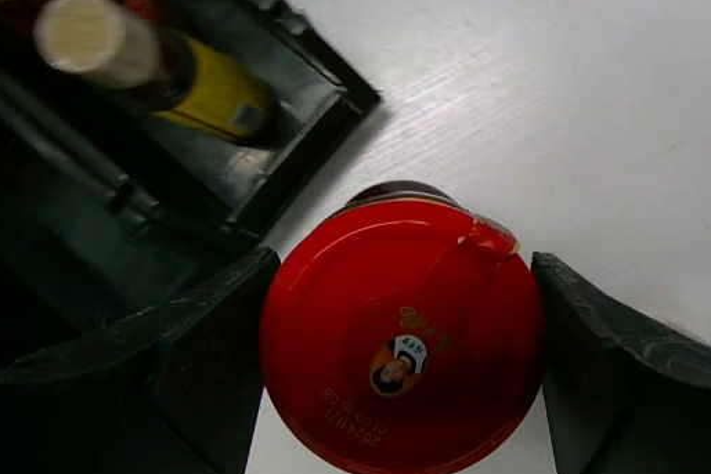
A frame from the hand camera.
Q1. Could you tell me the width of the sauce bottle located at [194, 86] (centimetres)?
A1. 3.3

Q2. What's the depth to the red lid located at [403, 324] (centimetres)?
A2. 11.9

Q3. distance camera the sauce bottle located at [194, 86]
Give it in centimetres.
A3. 23.6

